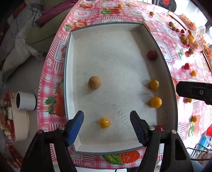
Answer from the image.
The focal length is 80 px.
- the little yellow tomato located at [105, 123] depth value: 0.14 meters
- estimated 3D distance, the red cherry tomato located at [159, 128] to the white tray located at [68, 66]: 0.23 meters
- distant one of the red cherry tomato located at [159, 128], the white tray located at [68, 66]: the white tray
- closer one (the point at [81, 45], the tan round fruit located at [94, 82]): the tan round fruit located at [94, 82]
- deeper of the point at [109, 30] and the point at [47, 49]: the point at [47, 49]
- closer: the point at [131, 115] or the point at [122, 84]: the point at [131, 115]
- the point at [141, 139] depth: 0.07 meters
